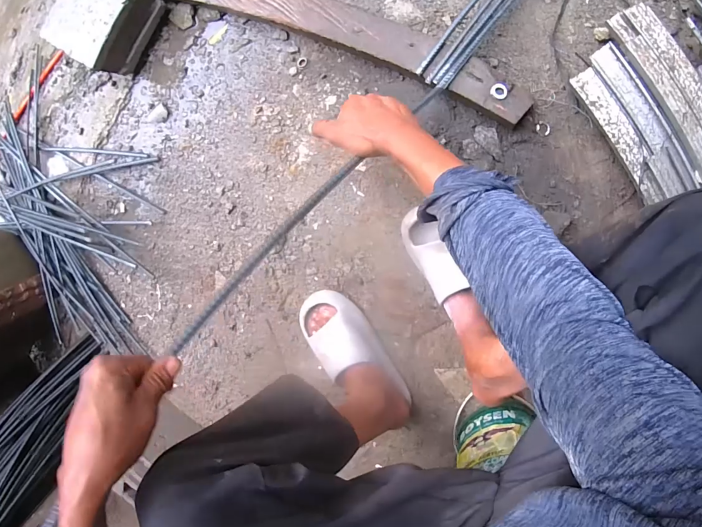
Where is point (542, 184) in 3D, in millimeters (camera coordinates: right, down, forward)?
(310, -136, 566)

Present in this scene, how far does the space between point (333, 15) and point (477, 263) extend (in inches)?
19.42

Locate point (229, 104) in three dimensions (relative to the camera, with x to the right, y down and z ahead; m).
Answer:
(-0.240, -0.312, 0.682)

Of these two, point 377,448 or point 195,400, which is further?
point 195,400

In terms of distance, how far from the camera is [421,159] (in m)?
0.358

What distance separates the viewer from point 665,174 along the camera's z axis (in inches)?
17.42

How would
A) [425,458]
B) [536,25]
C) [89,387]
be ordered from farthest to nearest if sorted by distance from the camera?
[425,458] → [536,25] → [89,387]

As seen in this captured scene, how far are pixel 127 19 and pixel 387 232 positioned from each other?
0.694 m

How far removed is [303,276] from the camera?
2.322 ft

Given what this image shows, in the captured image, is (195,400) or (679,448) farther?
(195,400)

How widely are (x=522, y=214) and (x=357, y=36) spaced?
0.435 m

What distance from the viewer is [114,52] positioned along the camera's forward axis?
1.945 ft

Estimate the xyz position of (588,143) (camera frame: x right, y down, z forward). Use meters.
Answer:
(0.388, -0.213, 0.531)

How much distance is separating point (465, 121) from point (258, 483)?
570 millimetres

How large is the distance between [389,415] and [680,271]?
0.513 meters

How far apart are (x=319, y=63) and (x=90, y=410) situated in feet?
2.019

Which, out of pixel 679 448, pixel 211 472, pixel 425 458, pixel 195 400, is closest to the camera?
pixel 679 448

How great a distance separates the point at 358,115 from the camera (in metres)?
0.424

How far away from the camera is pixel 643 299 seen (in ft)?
0.685

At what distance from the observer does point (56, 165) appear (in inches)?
31.09

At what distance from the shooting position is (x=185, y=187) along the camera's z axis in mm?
737

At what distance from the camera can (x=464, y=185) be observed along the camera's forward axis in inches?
12.42

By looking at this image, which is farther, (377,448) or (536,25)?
(377,448)
